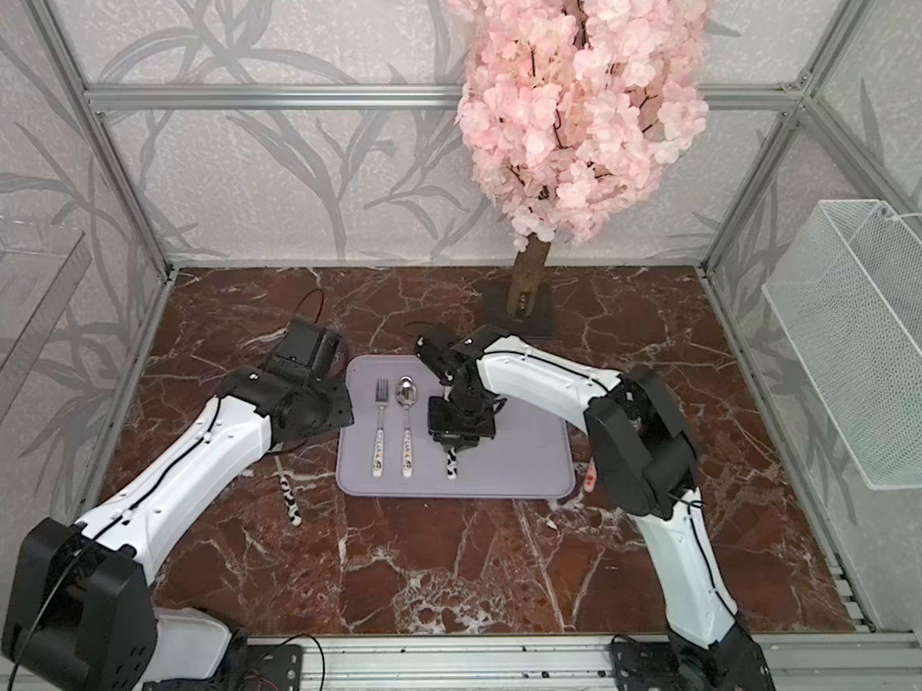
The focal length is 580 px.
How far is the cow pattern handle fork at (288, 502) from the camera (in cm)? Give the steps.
Endpoints: (279, 474), (298, 529)
Real size ≈ 9.0 cm
Apparent size = √((298 - 279)² + (529 - 474)²) = 58 px
Distance from the camera = focal length × real size / apparent size = 580 × 9.0 / 58 = 90.0 cm
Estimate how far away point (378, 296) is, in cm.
118.3
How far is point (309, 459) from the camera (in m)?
0.95
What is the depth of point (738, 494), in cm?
91.2
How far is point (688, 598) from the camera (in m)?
0.62
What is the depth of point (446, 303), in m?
1.17
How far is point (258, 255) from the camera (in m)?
1.26
